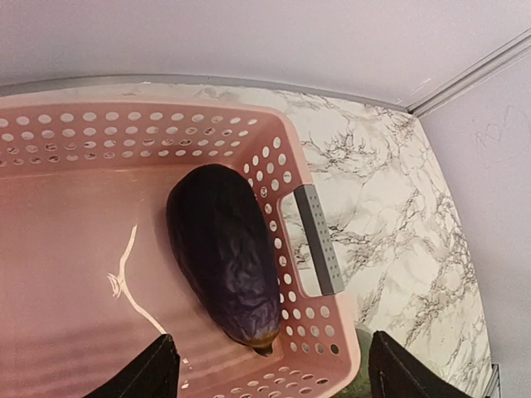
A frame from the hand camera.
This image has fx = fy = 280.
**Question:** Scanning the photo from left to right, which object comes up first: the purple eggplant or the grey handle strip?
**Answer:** the purple eggplant

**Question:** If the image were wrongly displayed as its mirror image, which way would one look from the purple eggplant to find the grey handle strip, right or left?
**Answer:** left

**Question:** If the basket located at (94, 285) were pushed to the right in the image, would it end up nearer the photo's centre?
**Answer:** yes

